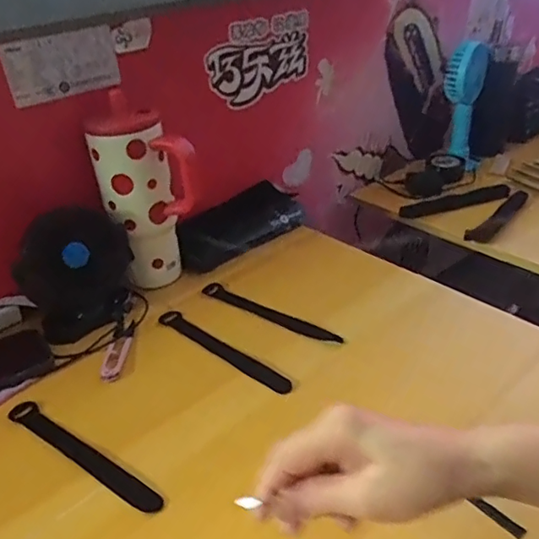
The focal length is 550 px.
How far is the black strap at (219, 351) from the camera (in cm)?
59.1
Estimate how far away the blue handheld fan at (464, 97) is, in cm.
97.7
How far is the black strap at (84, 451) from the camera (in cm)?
47.8
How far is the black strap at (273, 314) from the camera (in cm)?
63.9
